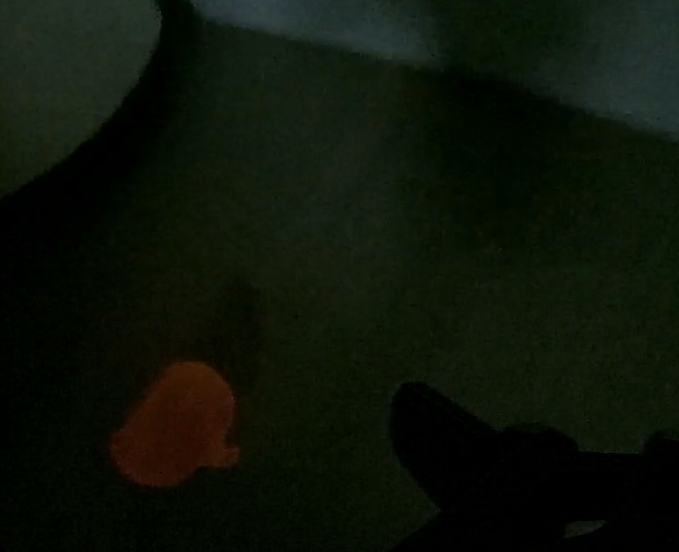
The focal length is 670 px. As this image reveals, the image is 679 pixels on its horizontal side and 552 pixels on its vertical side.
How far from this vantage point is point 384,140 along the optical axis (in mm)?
317

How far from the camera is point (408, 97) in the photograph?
1.080ft

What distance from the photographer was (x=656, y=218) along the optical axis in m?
0.263

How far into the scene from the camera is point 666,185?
27.1 centimetres

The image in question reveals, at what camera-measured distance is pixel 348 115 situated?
33.0cm

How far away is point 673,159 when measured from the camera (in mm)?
277

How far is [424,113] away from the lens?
32.2cm
